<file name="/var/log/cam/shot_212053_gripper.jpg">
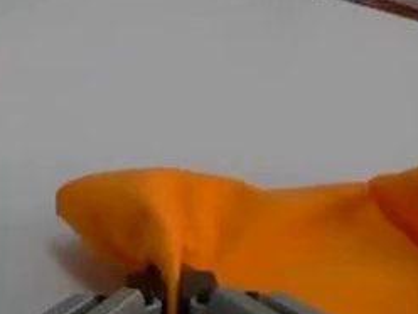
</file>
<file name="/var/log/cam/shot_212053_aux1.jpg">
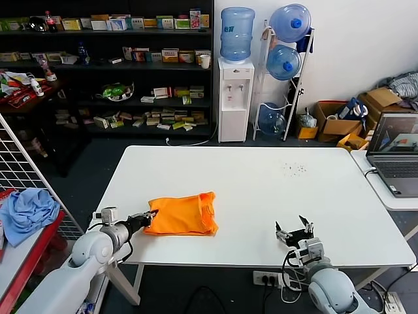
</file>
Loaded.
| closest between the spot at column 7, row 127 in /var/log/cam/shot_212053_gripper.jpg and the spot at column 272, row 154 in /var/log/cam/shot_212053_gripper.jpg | spot at column 7, row 127 in /var/log/cam/shot_212053_gripper.jpg |
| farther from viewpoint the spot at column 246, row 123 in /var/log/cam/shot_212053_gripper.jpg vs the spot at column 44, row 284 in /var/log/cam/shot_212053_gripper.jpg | spot at column 246, row 123 in /var/log/cam/shot_212053_gripper.jpg |
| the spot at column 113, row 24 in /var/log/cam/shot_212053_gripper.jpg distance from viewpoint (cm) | 43 |
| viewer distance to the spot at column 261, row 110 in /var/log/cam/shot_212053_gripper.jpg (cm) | 42 |
